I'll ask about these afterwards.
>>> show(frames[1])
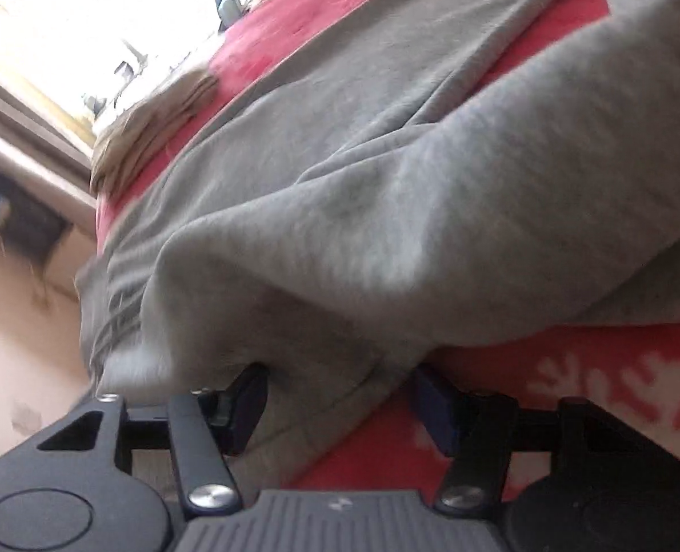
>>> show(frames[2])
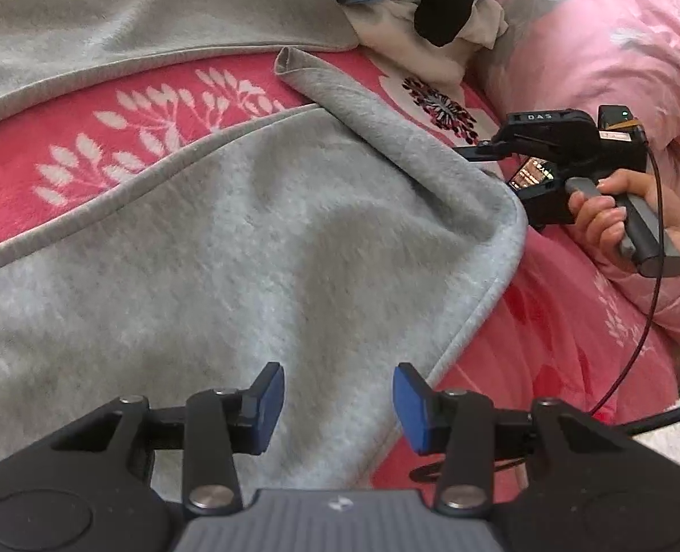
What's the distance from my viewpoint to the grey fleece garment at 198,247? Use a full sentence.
The camera sees the grey fleece garment at 198,247 at a depth of 206 mm.
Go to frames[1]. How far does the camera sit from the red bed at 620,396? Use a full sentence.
The distance between the lens and the red bed at 620,396 is 105 mm.
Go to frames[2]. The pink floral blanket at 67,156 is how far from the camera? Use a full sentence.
The z-distance from the camera to the pink floral blanket at 67,156 is 195 mm.
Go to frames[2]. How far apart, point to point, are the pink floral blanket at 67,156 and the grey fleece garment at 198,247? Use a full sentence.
The segment joining the pink floral blanket at 67,156 and the grey fleece garment at 198,247 has a length of 97 mm.
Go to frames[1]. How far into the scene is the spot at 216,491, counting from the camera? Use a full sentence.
The spot at 216,491 sits 61 mm from the camera.
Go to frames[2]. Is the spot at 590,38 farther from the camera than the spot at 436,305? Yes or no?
Yes.
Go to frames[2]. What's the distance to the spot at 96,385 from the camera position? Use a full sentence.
The scene depth at the spot at 96,385 is 146 mm.
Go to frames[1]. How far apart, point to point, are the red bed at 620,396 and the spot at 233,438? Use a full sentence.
The segment joining the red bed at 620,396 and the spot at 233,438 has a length of 113 mm.
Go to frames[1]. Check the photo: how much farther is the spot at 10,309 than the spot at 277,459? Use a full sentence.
Relative to the spot at 277,459, the spot at 10,309 is further back by 891 mm.
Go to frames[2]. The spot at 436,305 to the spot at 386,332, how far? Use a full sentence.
The real-world distance between the spot at 436,305 and the spot at 386,332 is approximately 49 mm.
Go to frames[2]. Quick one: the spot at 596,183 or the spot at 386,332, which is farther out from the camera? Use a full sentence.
Of the spot at 386,332 and the spot at 596,183, the one farther from the camera is the spot at 596,183.
